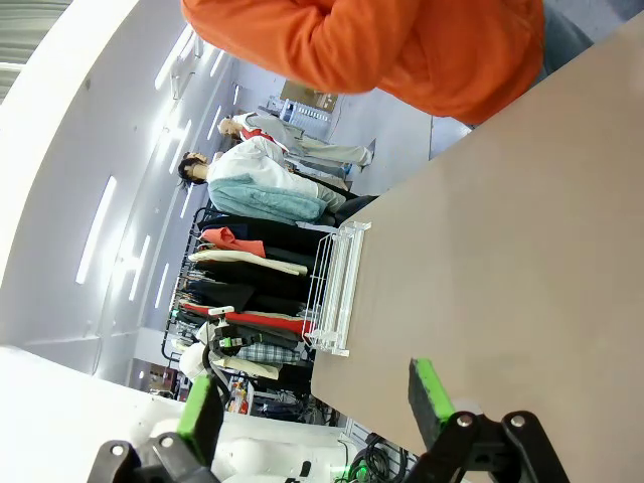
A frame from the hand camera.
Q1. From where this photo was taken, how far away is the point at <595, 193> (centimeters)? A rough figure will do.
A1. 27 centimeters.

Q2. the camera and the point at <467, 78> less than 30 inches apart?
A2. Yes.

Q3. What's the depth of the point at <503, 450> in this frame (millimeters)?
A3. 84 millimeters.

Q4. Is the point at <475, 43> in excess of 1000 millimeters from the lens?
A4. No.

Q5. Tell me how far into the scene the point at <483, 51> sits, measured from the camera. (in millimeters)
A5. 414 millimeters.

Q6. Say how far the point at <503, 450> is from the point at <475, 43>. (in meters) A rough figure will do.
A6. 0.50 meters.

